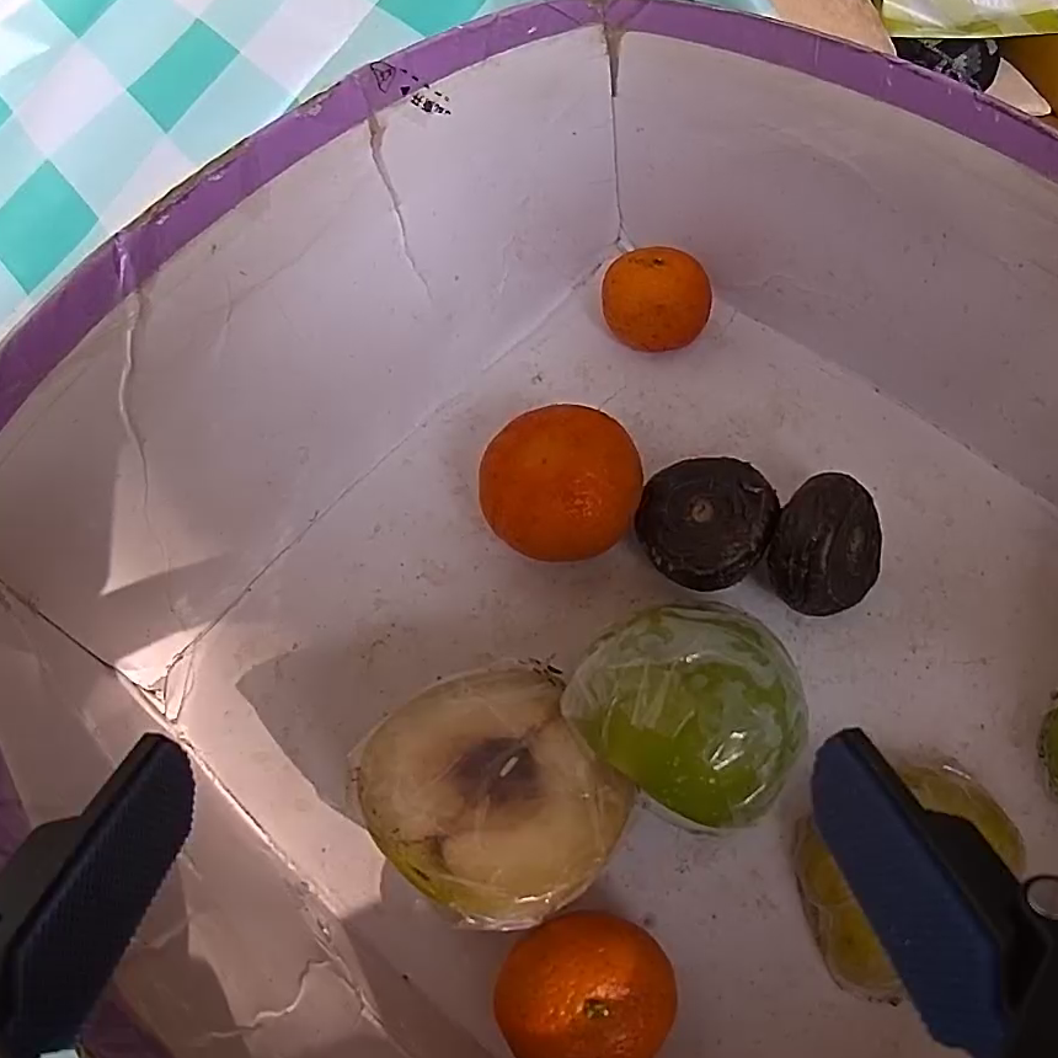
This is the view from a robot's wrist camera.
Q1. If you average the pixel positions of the cut pale fruit located at (477, 789) and the green fruit located at (689, 700), is the result to the left or right of the green fruit located at (689, 700)?
A1. left

Q2. From the camera's view, to catch the green fruit located at (689, 700) before it topples sideways into the cut pale fruit located at (477, 789), put the support on its left or right side?
A2. left

Q3. If the dark fruit located at (703, 523) were pushed directly away from the centre of the photo, which way would it move in the image, right or left?
A3. right

